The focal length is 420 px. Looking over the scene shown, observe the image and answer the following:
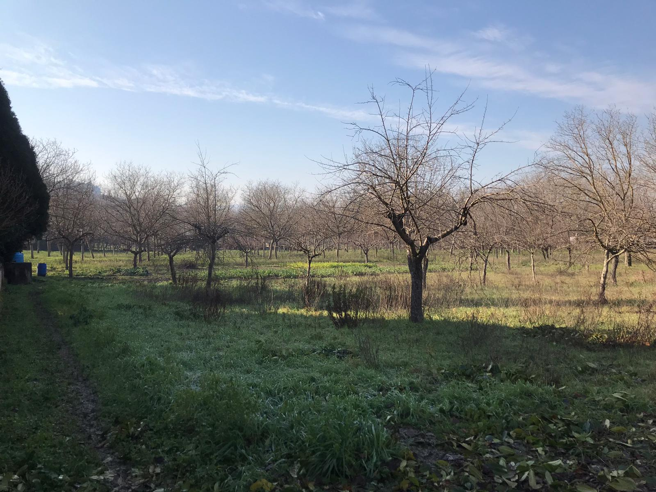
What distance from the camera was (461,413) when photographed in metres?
4.80

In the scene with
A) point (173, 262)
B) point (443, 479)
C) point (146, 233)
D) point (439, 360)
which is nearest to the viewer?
point (443, 479)

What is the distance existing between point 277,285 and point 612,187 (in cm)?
1409

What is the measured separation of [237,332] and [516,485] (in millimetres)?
6970

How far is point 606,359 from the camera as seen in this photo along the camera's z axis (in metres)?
7.31

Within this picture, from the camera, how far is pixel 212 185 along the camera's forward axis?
53.0 feet

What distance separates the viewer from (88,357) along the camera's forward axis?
7.54 m

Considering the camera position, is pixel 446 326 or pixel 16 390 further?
pixel 446 326

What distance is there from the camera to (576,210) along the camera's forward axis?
1608cm

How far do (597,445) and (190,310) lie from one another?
34.4ft

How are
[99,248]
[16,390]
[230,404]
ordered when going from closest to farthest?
1. [230,404]
2. [16,390]
3. [99,248]

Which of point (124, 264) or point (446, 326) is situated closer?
point (446, 326)

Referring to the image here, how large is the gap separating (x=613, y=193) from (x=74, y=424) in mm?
18192

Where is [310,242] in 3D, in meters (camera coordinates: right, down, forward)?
(-0.84, -0.14, 19.83)

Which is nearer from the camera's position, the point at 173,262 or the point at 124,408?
the point at 124,408

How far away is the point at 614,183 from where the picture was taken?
16.4 meters

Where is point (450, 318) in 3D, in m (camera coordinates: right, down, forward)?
(3.21, 1.90, 11.11)

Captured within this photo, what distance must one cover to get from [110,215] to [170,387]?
121ft

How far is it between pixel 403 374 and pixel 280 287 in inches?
503

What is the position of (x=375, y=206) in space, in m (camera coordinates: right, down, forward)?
(1.12, -0.92, 9.97)

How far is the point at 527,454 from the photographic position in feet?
12.8

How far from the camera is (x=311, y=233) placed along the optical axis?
743 inches

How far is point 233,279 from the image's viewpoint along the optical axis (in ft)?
80.6
